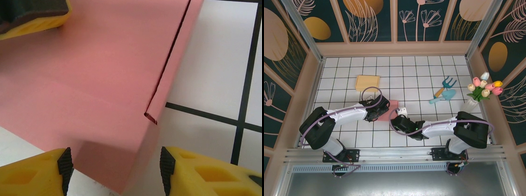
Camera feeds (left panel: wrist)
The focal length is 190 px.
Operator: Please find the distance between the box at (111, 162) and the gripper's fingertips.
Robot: 0.004 meters
